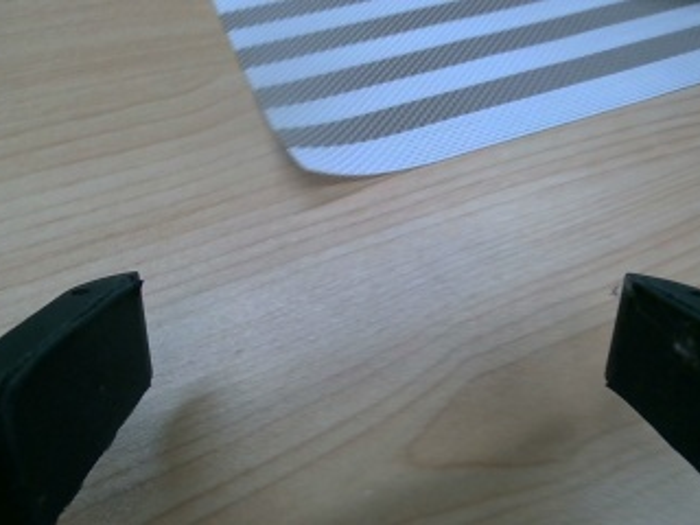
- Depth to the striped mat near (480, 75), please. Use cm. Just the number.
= 16.1
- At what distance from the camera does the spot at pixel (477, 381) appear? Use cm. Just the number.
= 10.9
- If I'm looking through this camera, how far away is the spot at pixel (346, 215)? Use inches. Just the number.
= 5.1
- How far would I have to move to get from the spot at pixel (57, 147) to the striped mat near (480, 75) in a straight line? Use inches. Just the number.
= 5.4
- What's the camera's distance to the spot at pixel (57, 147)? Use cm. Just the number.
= 13.8
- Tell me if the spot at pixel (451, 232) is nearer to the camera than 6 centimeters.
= No
